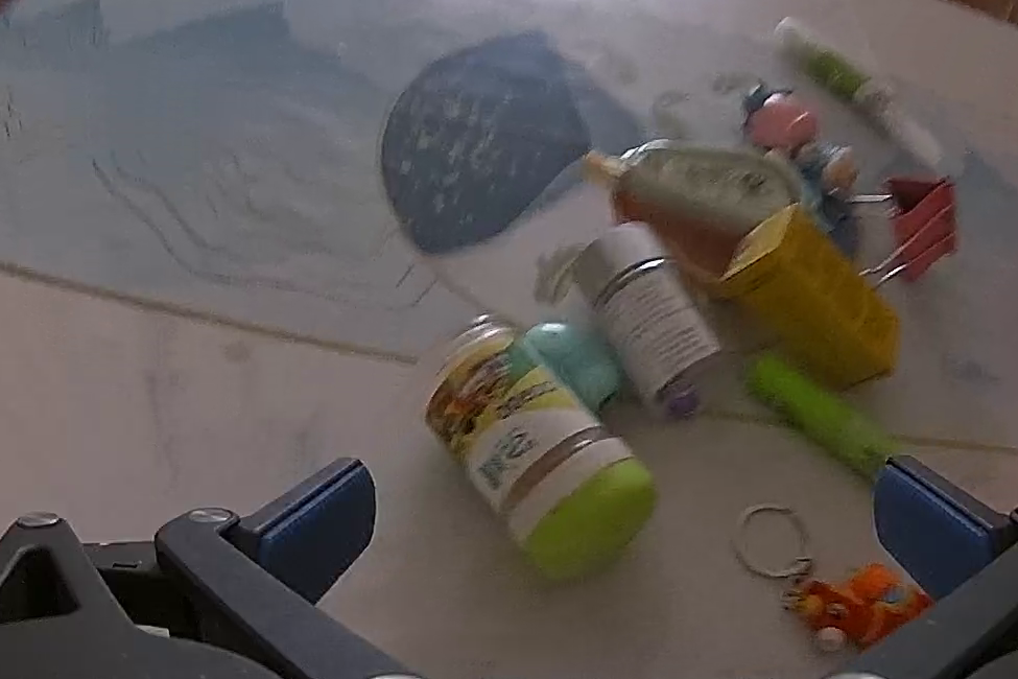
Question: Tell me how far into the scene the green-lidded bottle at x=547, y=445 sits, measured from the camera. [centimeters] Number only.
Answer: 22.1

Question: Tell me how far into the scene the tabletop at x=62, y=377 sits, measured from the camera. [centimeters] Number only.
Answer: 23.7

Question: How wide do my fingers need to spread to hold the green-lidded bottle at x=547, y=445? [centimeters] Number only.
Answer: 4.2

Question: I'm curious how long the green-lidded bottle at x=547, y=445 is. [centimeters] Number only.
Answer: 7.9

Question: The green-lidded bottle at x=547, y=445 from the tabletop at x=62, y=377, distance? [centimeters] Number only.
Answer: 18.9

